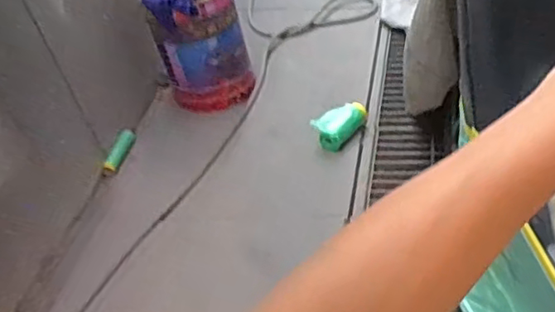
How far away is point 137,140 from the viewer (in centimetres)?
175.8

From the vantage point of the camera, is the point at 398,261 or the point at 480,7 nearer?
the point at 398,261

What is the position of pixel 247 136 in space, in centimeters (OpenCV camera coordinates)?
(-7.6, -5.4, 176.8)

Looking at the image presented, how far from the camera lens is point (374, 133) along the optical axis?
1.670 m

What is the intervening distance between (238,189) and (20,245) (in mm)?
545

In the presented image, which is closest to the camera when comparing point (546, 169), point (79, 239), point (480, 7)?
point (546, 169)

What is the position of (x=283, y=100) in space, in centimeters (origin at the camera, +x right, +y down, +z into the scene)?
(3.1, -16.5, 183.1)

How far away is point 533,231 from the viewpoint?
561 millimetres

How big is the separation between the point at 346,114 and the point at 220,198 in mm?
413

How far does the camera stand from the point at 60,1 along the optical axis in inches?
60.48

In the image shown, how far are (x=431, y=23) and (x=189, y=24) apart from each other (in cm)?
83.3

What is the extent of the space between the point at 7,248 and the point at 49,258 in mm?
109

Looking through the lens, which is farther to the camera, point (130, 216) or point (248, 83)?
point (248, 83)

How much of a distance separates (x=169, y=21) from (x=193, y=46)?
97 millimetres

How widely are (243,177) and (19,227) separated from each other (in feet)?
1.831

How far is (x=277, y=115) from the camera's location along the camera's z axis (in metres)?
1.796

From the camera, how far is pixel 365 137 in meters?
1.651

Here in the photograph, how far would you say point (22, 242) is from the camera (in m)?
1.374

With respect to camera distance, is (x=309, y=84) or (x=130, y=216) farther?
(x=309, y=84)

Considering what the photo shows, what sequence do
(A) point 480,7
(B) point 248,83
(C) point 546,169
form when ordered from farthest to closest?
(B) point 248,83
(A) point 480,7
(C) point 546,169

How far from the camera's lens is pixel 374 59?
1930 millimetres

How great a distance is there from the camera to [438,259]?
271 mm

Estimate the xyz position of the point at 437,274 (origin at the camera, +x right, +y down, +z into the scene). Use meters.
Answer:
(0.079, 0.058, 0.273)
